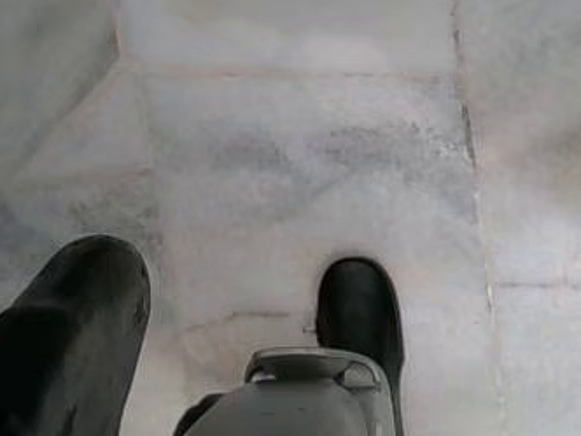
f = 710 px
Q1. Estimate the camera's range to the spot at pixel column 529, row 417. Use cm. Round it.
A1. 60 centimeters

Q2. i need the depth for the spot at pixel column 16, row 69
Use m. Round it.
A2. 0.64 meters

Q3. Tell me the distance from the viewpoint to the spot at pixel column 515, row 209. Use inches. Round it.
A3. 23 inches

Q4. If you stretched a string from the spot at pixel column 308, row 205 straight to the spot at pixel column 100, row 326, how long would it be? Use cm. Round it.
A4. 53 centimeters

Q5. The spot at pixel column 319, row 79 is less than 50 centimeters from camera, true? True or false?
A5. False

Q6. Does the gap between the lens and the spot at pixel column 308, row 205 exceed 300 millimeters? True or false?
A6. True

